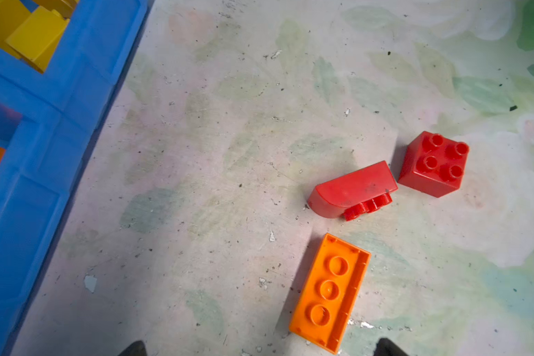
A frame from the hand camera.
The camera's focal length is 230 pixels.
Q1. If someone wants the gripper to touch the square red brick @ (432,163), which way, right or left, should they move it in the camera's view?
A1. right

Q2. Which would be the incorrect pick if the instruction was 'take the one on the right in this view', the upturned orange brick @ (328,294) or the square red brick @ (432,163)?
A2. the upturned orange brick

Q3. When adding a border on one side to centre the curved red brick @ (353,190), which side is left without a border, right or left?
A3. left

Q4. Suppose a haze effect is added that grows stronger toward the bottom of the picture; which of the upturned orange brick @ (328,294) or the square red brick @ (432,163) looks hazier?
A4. the upturned orange brick

